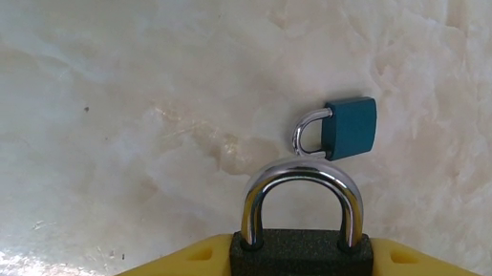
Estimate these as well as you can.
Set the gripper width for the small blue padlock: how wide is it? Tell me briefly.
Around 3.7 cm across.
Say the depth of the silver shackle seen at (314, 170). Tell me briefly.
Approximately 8.2 cm.
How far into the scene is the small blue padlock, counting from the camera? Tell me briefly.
23.3 cm from the camera.
